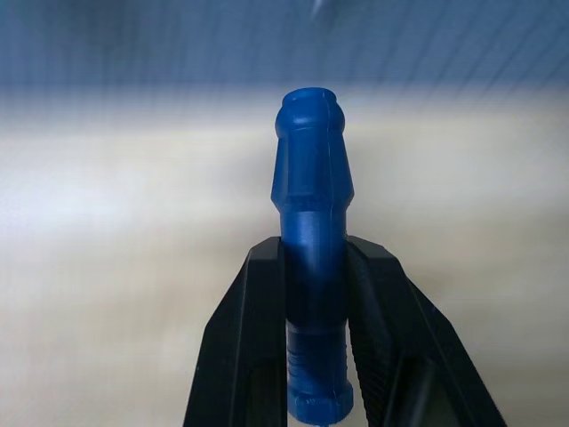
Prompt: I need the actual distance from the blue handle at (311, 214) to the spot at pixel (85, 374), not the on-screen one.
1. 29 cm
2. 17 cm
Response: 2. 17 cm

Prompt: Distance of the spot at pixel (83, 397) from the lens?
1. 29 cm
2. 18 cm
Response: 2. 18 cm

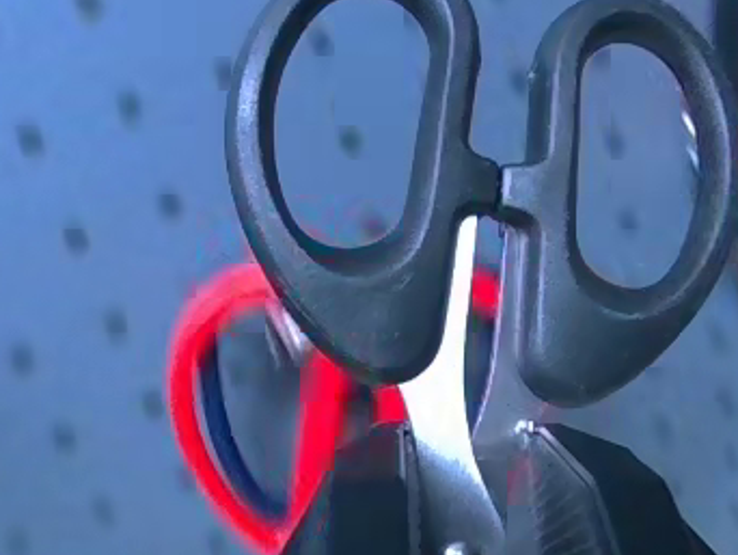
Prompt: I need the actual distance from the spot at pixel (527, 415) to the black-handled scissors at (482, 176), not the on-screen one. A rough figure will do.
Response: 3 cm.

Prompt: Distance of the spot at pixel (184, 227) from the lens?
1. 15 cm
2. 22 cm
Response: 2. 22 cm

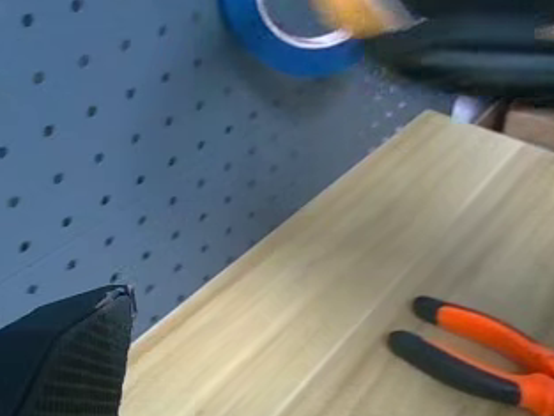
Prompt: I need the actual distance from the spot at pixel (360, 6) to the orange-and-black-handled pliers at (544, 395), not the on-screen one.
1. 46 cm
2. 80 cm
3. 138 cm
4. 27 cm
Response: 4. 27 cm

Prompt: Distance of the orange-and-black-handled pliers at (544, 395) from the lens?
1. 18 cm
2. 37 cm
Response: 2. 37 cm

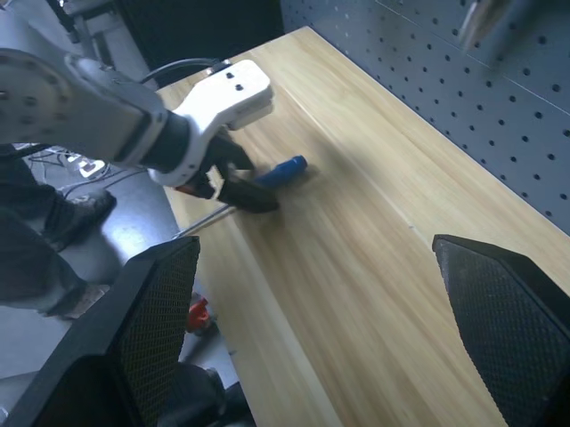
Prompt: I need the actual distance from the spot at pixel (194, 134) to the spot at pixel (150, 40), not the on-screen one.
1. 87 cm
2. 55 cm
Response: 2. 55 cm

Prompt: Distance of the screwdriver at (277, 171) from the lens?
1. 36 cm
2. 9 cm
3. 18 cm
Response: 1. 36 cm

